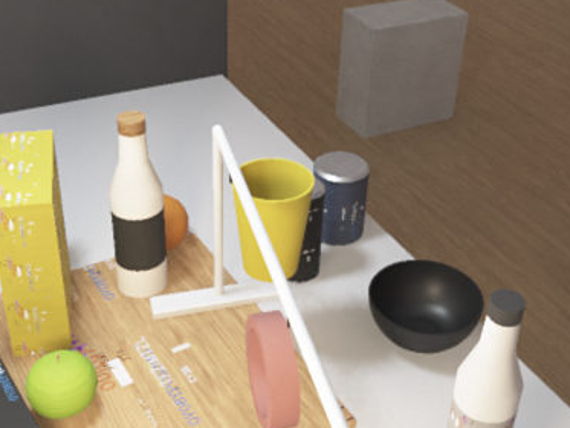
1. In this photo, does the point at x=495, y=390 lie less than 30 cm from the point the shot was taken from?
A: No
B: Yes
A
2. Distance of the bottle at x=485, y=407 from the lens?
A: 73 cm
B: 36 cm
C: 151 cm
D: 17 cm
A
3. camera to the box at x=31, y=242 distance pls
A: 88 cm
B: 61 cm
A
4. Which is nearer to us in this shot, the point at x=51, y=274 or the point at x=38, y=6?
A: the point at x=51, y=274
B: the point at x=38, y=6
A
5. In this picture, how far from the camera is the point at x=32, y=389?
A: 29 cm
B: 86 cm
C: 148 cm
D: 50 cm
B
6. What is the depth value of the point at x=393, y=275?
A: 102 cm
B: 218 cm
C: 463 cm
A
7. Let me know the depth of the point at x=506, y=416.
A: 190 cm
B: 74 cm
C: 119 cm
D: 304 cm
B
